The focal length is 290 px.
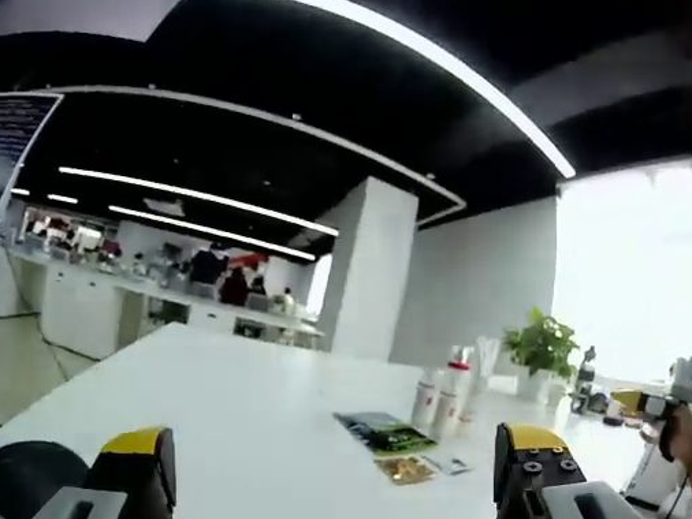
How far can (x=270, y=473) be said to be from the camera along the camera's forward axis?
212 millimetres

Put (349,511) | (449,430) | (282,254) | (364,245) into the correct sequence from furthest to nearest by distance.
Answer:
1. (282,254)
2. (364,245)
3. (449,430)
4. (349,511)

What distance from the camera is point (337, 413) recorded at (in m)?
0.452

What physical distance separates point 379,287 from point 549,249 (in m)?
1.824

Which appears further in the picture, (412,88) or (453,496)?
(412,88)

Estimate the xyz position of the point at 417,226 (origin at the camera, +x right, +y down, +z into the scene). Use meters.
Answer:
(1.052, -0.503, 4.161)

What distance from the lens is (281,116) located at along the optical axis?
101.12 inches

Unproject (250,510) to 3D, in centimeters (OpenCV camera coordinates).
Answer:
(-6.9, 18.5, 14.7)

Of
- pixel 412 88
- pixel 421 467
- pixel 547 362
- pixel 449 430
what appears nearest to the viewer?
pixel 421 467

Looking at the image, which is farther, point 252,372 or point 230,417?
point 252,372

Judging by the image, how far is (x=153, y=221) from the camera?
4447mm

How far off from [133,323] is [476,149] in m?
3.731

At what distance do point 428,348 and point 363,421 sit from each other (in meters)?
3.024

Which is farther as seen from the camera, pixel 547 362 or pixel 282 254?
pixel 282 254

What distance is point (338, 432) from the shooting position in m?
0.370

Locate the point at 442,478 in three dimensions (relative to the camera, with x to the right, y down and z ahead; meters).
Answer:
(0.122, 0.256, 0.260)

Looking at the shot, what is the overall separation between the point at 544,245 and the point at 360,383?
2.513 m

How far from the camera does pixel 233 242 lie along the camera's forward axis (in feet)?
15.985

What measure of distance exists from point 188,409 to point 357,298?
8.898ft

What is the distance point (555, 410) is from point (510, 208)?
2643 mm

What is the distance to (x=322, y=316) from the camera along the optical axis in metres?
3.190

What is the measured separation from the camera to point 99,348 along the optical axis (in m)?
1.768

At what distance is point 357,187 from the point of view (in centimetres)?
352.3
